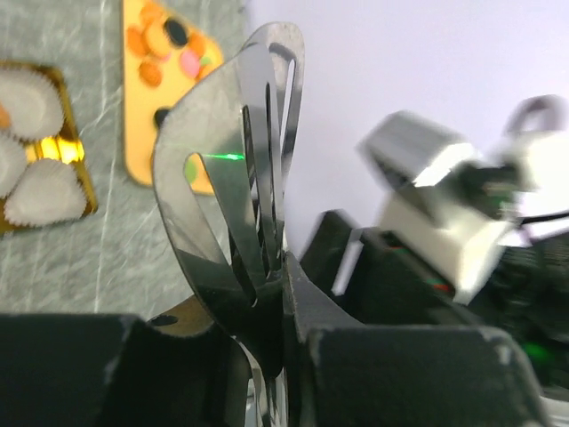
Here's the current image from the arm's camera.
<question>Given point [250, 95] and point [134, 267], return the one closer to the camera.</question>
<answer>point [250, 95]</answer>
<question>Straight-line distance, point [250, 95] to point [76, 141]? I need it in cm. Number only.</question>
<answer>39.1</answer>
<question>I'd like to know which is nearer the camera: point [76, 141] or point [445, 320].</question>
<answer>point [445, 320]</answer>
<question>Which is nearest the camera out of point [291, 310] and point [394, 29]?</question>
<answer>point [291, 310]</answer>
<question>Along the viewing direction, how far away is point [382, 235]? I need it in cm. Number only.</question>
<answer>19.6</answer>
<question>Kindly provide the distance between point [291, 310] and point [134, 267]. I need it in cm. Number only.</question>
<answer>47.1</answer>
